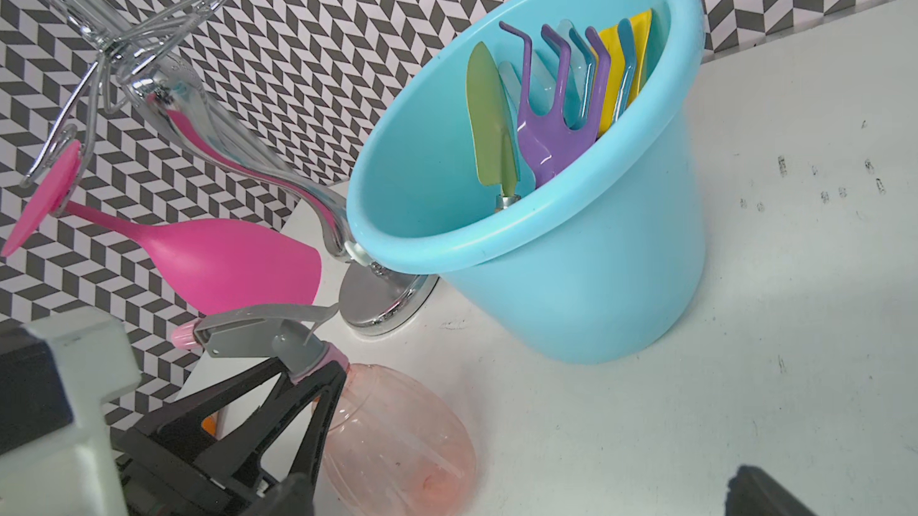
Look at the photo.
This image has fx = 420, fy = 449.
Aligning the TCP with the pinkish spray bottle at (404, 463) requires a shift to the left.
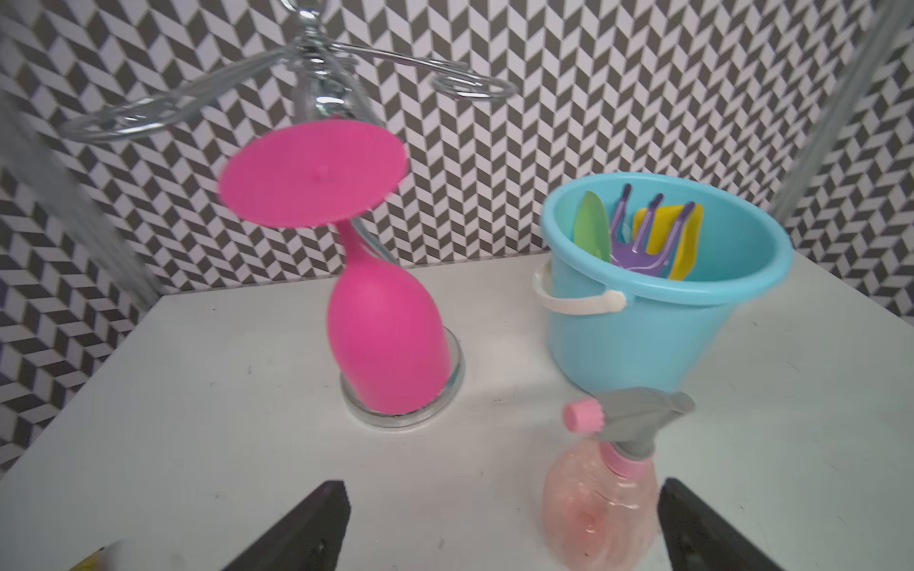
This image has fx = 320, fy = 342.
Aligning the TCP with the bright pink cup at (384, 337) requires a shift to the left.
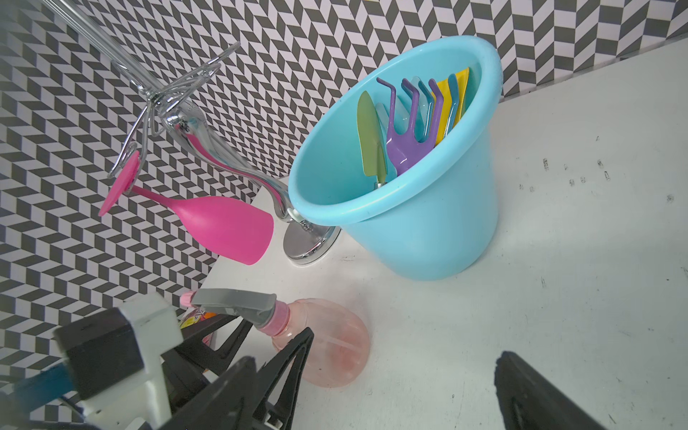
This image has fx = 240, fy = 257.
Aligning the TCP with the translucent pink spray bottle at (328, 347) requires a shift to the left.
